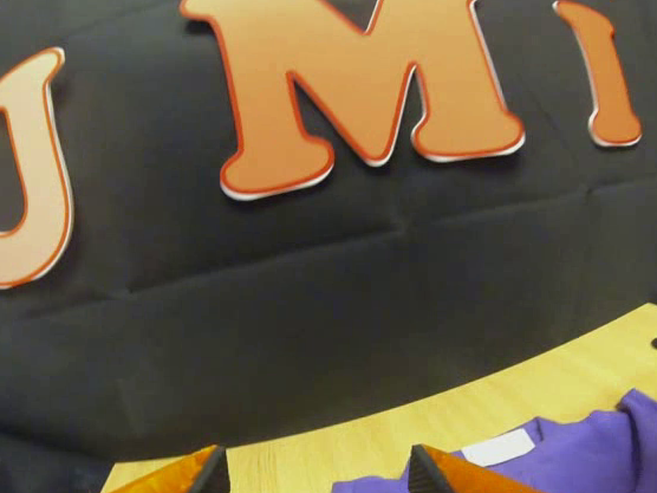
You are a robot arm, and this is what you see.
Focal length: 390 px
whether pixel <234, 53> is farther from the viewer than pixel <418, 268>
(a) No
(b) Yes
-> a
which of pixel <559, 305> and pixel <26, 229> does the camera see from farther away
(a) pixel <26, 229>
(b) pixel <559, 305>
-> b
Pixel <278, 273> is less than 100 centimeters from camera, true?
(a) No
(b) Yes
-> b
